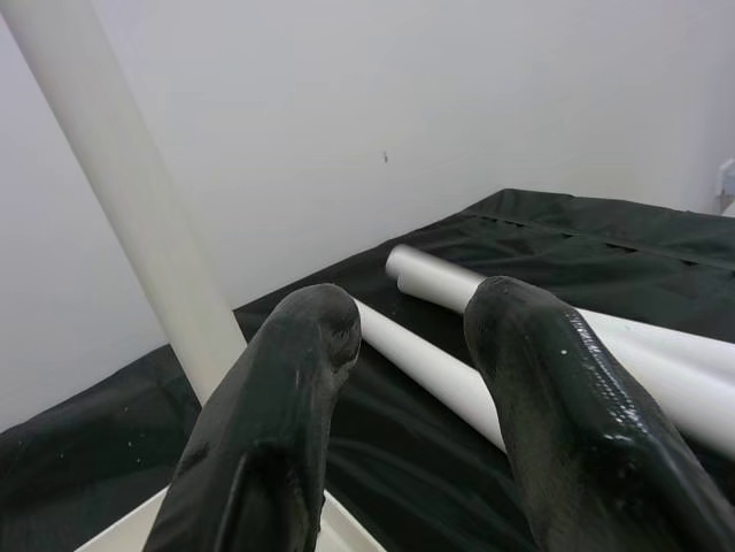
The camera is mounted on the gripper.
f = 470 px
The spot at [428, 498] is at a depth of 28 cm.
The spot at [559, 370] is at a depth of 6 cm.
The spot at [489, 378] is at a depth of 9 cm.
The spot at [393, 480] is at a depth of 30 cm.
